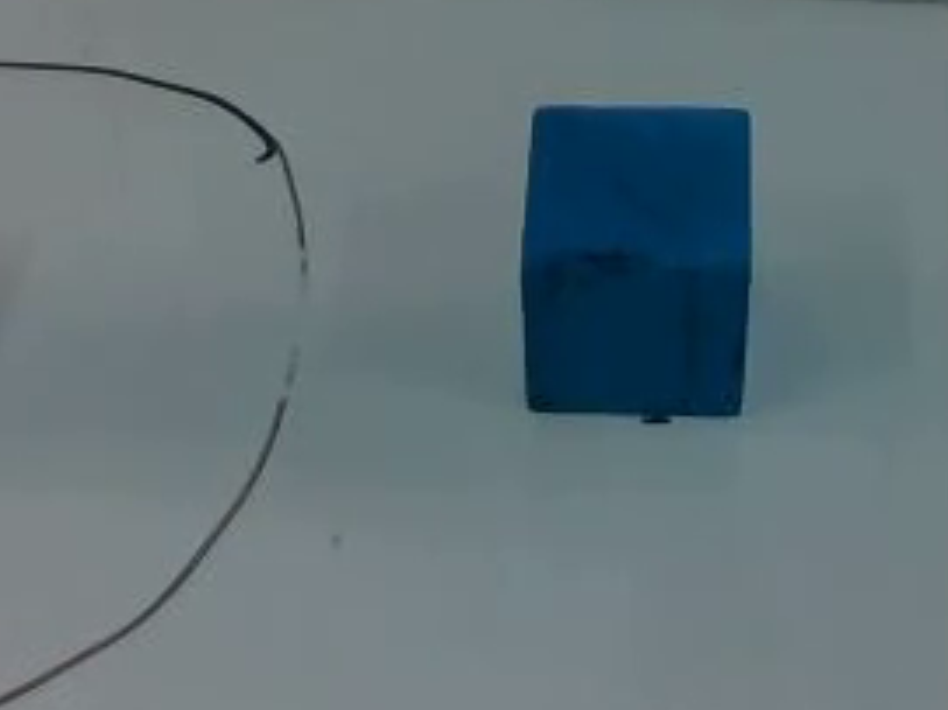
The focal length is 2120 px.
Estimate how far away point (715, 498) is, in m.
0.47
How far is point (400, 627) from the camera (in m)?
0.45
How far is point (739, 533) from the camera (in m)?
0.46
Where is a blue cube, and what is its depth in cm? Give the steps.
Pixel: (634, 260)
Opposite edges: (636, 106), (636, 417)
Size in the image = 417 - 106 = 311 px
Real size ≈ 7.0 cm
Distance = focal length · real size / size in the image = 2120 · 7.0 / 311 = 47.7 cm
